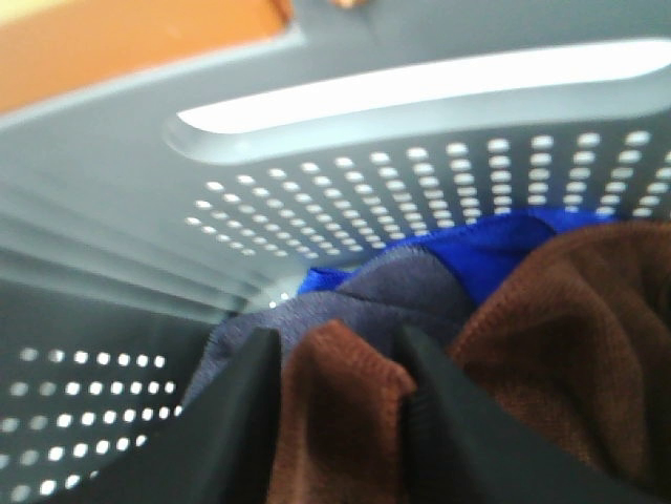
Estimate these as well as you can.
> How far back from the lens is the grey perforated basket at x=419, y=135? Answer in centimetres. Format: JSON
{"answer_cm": 13.2}
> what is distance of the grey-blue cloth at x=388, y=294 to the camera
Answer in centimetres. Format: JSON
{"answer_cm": 19.5}
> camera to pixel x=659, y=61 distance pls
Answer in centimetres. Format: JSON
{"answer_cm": 10.2}
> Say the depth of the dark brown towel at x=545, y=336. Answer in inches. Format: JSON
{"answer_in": 5.4}
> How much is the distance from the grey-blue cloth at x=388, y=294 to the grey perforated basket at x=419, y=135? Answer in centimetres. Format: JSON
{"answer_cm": 8.0}
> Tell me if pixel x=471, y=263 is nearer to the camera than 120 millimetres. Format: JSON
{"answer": false}
